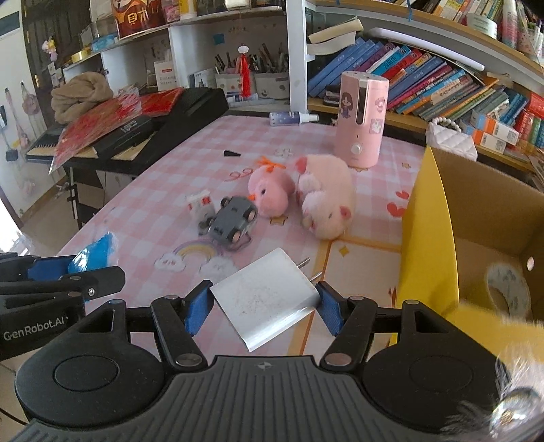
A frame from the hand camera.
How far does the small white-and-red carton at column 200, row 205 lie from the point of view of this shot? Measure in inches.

about 11.6 inches

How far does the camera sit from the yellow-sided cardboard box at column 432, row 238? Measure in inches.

about 6.9 inches

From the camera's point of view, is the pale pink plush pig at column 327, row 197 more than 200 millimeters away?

yep

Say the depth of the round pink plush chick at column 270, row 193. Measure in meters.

about 0.313 meters

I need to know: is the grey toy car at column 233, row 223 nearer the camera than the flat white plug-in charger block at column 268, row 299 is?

nope

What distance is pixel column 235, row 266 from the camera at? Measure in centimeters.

about 28.1 centimeters

